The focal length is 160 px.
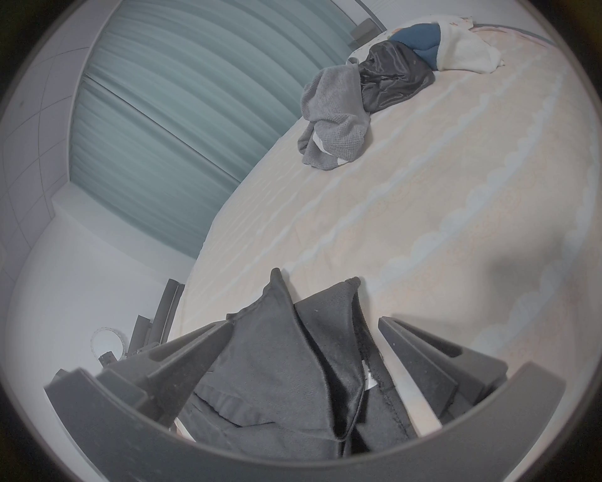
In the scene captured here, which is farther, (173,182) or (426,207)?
(173,182)

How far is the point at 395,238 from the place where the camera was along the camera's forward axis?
0.404 ft

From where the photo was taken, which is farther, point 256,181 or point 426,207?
point 256,181

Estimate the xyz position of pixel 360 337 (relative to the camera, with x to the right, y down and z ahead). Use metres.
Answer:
(0.041, 0.066, 0.099)

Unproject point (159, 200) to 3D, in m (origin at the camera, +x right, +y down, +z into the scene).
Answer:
(-1.703, -0.492, 1.540)

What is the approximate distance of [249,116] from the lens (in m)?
1.08

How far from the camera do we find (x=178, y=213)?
170.8cm

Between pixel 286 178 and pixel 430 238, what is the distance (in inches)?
14.09

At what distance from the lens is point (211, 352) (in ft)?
0.22

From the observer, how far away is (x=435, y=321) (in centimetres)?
7.6

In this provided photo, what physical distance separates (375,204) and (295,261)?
0.378 feet

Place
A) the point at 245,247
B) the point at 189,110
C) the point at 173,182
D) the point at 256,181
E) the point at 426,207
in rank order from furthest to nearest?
the point at 173,182, the point at 189,110, the point at 256,181, the point at 245,247, the point at 426,207

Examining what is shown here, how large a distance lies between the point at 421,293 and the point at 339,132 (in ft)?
0.72

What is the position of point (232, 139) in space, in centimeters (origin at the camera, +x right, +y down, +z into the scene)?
(-58.6, -87.6, 119.3)

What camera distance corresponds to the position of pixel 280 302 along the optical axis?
6.52 inches

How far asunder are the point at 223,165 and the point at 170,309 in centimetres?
188.9

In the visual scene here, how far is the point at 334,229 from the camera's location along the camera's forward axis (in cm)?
18.2

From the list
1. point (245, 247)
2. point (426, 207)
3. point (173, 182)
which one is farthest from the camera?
point (173, 182)

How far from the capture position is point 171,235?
1956mm

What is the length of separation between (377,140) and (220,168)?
156.2cm

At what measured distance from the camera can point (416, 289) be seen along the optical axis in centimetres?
9.4

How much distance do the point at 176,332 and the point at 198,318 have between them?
37.6 centimetres
